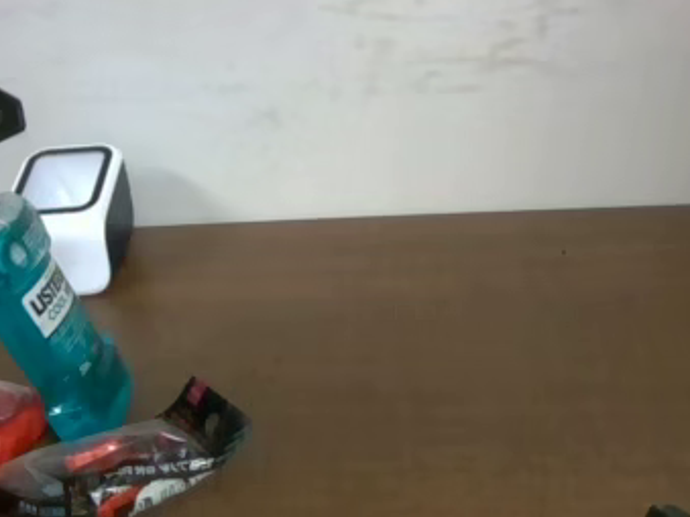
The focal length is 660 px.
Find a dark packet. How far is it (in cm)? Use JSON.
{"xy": [76, 487], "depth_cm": 30.8}
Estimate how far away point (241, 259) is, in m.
0.565
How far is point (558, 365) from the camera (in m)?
0.403
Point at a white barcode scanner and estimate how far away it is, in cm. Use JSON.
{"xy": [70, 182], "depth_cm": 54.0}
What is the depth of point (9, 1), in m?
0.554
